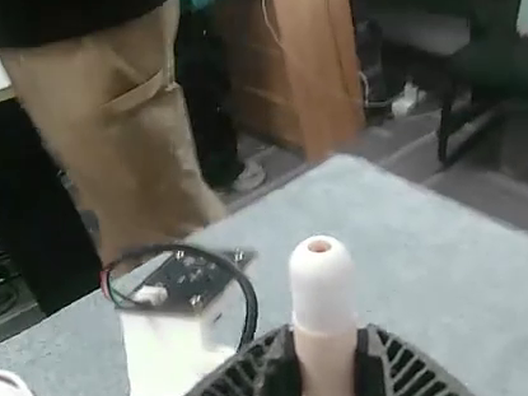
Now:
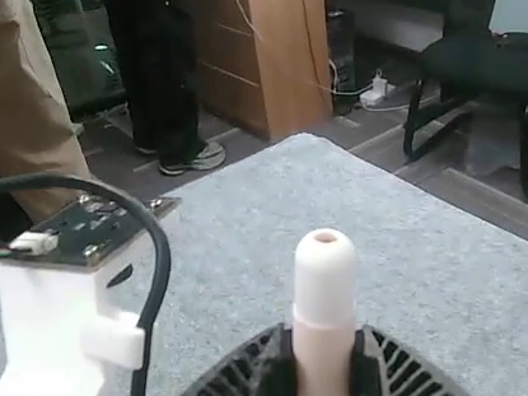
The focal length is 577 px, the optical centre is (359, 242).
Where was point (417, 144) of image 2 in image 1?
[451, 149]
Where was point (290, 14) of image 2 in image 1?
[319, 31]
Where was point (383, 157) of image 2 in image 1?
[418, 164]
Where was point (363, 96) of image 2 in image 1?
[394, 105]
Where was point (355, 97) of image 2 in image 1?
[387, 107]
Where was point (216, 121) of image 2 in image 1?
[253, 140]
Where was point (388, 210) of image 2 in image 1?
[425, 226]
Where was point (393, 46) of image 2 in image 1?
[421, 53]
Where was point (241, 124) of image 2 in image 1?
[276, 140]
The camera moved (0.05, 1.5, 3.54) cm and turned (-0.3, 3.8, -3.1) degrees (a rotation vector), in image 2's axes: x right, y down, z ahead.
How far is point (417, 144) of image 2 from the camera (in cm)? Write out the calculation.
In image 1: (451, 149)
Lens distortion: small
Without the rotation = (451, 149) rotated by (0.3, -3.8, 3.1) degrees = (417, 151)
Shift in y = 151 − 144 = 7 px, too small to triangulate
Depth ≈ 180.7 cm
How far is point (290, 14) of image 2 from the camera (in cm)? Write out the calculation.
In image 1: (319, 31)
Lens distortion: small
Without the rotation = (319, 31) rotated by (0.3, -3.8, 3.1) degrees = (292, 23)
Shift in y = 23 − 14 = 9 px, too small to triangulate
Depth ≈ 169.1 cm
